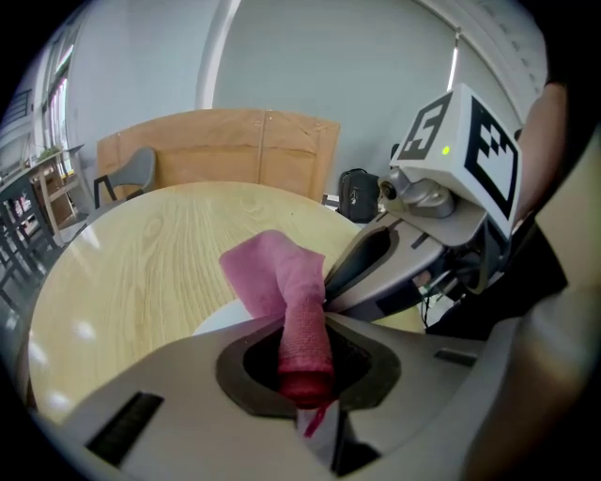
Prompt: How far is the surface at column 277, row 168 from me, looking through this camera, in inches?
Response: 30.4 inches

Prompt: More than 11 inches between the camera and the pink cloth at pixel column 282, row 271? Write 1 for yes and 0 for no.
Response: 0

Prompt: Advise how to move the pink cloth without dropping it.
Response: Pinch several layers of the fabric firmly and lift it slowly so it doesn't slip out.

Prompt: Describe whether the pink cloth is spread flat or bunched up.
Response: bunched up

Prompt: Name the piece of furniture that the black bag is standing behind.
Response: the round wooden table

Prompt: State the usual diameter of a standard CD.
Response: about 12 cm

